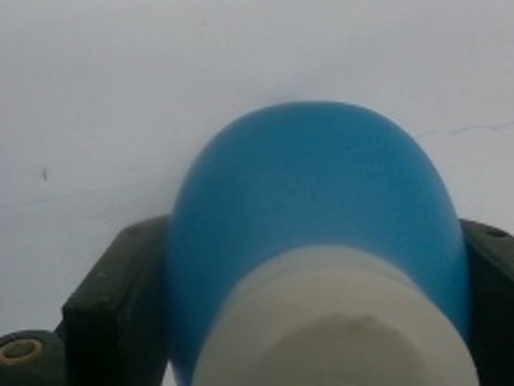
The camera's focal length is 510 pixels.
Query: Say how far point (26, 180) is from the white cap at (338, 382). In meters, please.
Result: 0.240 meters.
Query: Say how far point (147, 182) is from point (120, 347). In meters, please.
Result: 0.195 meters.
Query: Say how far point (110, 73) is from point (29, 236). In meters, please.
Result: 0.095 meters.
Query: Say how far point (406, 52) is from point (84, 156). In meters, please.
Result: 0.170 meters.
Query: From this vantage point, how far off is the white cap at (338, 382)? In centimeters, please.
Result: 6.1 centimeters.
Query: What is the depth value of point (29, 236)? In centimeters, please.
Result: 26.5 centimeters.
